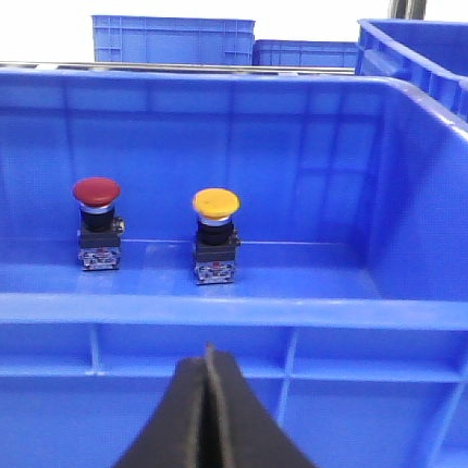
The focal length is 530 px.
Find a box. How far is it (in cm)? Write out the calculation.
Position in the image: (123, 38)
Edges: (94, 38), (253, 42)
Apparent size = √((253 - 94)² + (42 - 38)²) = 159 px
Physical size ≈ 43.6 cm
Distance from the camera = focal length × physical size / apparent size = 530 × 43.6 / 159 = 145.3 cm
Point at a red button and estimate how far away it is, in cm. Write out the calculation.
Position in the image: (91, 191)
Edges: (73, 192), (120, 192)
Apparent size = 120 - 73 = 47 px
Physical size ≈ 3.8 cm
Distance from the camera = focal length × physical size / apparent size = 530 × 3.8 / 47 = 42.9 cm
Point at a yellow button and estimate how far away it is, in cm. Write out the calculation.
Position in the image: (214, 204)
Edges: (193, 204), (239, 204)
Apparent size = 239 - 193 = 46 px
Physical size ≈ 3.8 cm
Distance from the camera = focal length × physical size / apparent size = 530 × 3.8 / 46 = 43.8 cm
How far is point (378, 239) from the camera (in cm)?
47.1
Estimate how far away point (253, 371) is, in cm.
19.3
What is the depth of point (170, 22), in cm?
145.3
